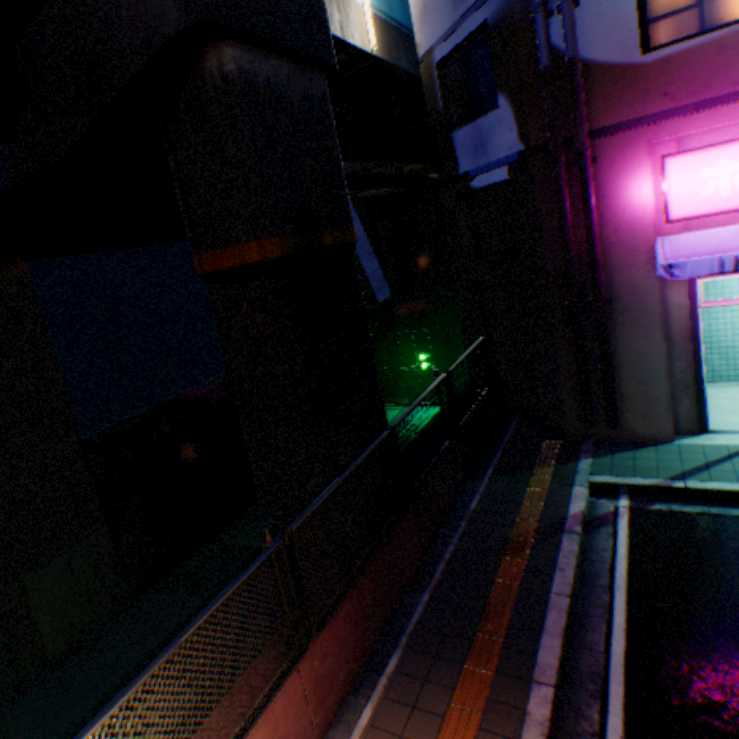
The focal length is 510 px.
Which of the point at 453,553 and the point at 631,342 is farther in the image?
the point at 631,342

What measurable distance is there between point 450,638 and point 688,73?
9.07 metres

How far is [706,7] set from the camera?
844 centimetres

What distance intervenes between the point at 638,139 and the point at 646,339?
3.49 meters

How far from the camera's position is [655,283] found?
943 centimetres

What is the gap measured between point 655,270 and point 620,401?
99.2 inches

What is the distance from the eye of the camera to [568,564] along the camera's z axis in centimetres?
730

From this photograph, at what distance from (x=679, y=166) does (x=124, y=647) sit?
19.0m

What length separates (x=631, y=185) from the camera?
29.8ft

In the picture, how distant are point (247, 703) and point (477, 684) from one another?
2.62m

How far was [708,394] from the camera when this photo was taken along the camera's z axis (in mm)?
11948

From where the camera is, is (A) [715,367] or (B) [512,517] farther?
(A) [715,367]

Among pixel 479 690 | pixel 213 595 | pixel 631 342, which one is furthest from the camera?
pixel 213 595

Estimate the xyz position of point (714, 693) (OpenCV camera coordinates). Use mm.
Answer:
(3331, 3150, 5525)

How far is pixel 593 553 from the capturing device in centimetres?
775

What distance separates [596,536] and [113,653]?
15.0 m

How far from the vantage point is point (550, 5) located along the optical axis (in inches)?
343

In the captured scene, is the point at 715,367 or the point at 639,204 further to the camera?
the point at 715,367

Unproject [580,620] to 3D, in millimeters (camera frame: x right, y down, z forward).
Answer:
(2503, 3007, 6611)

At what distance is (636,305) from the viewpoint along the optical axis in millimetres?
9662

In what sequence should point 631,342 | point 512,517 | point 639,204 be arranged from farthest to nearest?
point 631,342, point 639,204, point 512,517

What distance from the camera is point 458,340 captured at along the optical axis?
4059 cm

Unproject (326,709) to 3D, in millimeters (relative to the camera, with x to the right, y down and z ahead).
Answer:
(-476, 3443, 5360)
